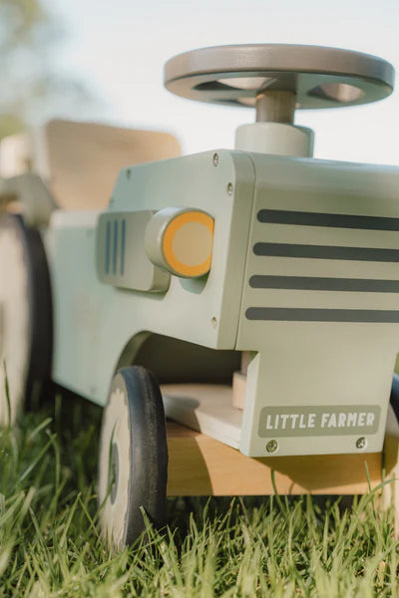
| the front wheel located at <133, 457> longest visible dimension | 112 mm |
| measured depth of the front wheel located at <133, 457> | 730 mm |
